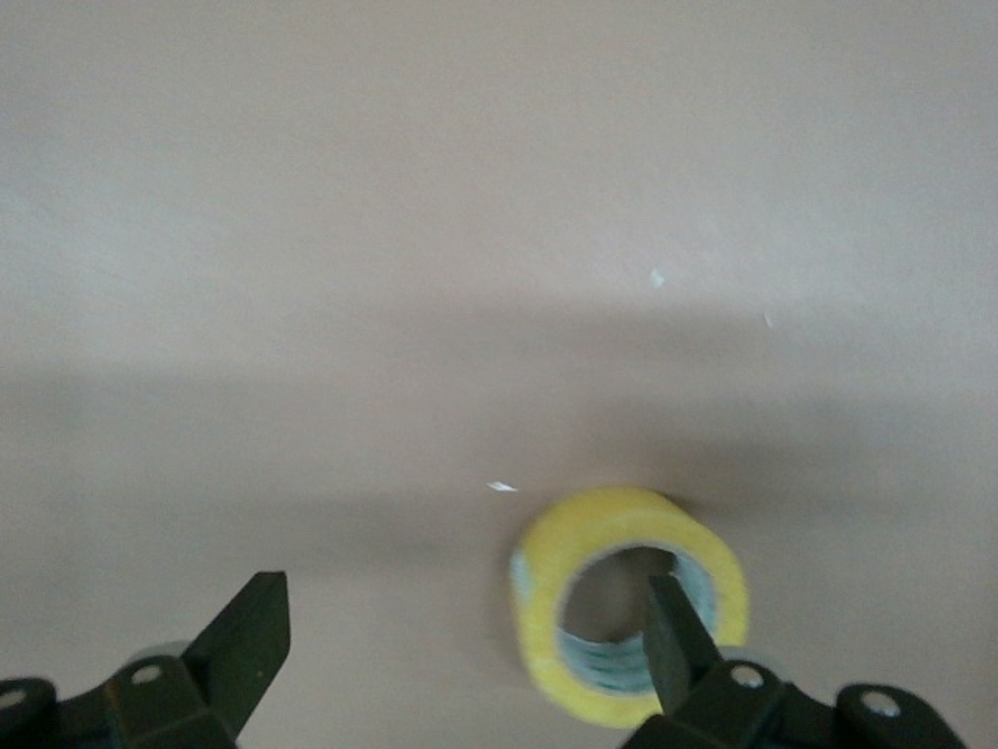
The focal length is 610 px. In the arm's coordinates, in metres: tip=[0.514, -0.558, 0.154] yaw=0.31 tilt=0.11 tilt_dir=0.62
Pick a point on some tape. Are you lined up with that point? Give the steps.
Tape: at (598, 679)
Spot straight below the gripper: (455, 482)
Error right in the picture ≈ 0.066 m
Error up in the picture ≈ -0.093 m
Picture right, in the arm's axes = (cos(yaw), sin(yaw)) = (cos(0.31), sin(0.31)) = (0.952, 0.305)
Picture up, in the arm's axes = (-sin(yaw), cos(yaw)) = (-0.305, 0.952)
Move = error right × picture right + error up × picture up = 0.066 × (0.952, 0.305) + (-0.093) × (-0.305, 0.952) = (0.091, -0.068) m
Target = tip + move = (0.514, -0.558) + (0.091, -0.068) = (0.605, -0.626) m
Length of the move = √(0.091² + (-0.068)²) = 0.114 m
Lined up (within 0.02 m)? 0.114 ≥ 0.02, so no
